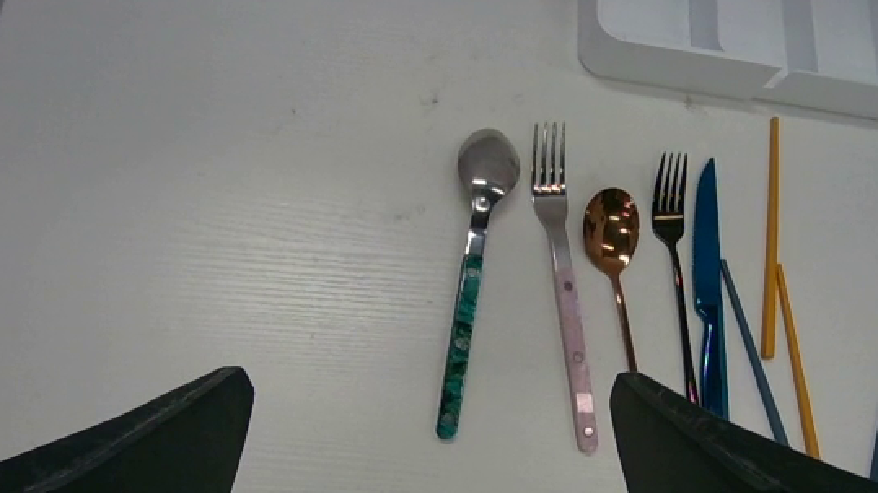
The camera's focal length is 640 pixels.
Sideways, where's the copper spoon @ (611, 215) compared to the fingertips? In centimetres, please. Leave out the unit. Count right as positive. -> 10.4
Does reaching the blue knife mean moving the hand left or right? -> right
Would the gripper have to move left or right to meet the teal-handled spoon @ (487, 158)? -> right
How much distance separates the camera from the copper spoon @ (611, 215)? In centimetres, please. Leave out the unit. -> 40.4
